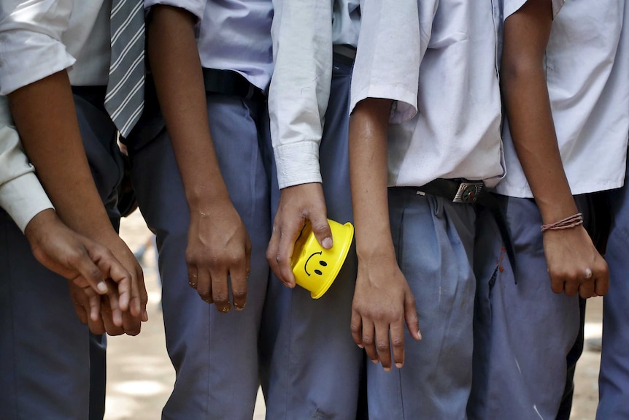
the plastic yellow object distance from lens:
4.1 ft
